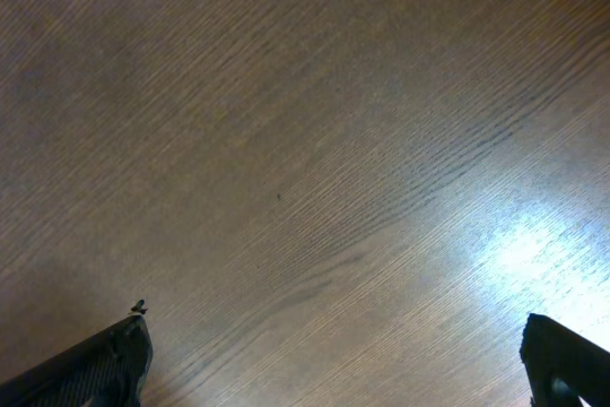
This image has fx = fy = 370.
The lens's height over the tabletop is 28.6 centimetres.
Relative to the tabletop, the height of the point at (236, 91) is 0.0 centimetres.
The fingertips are 20.2 centimetres off the tabletop.
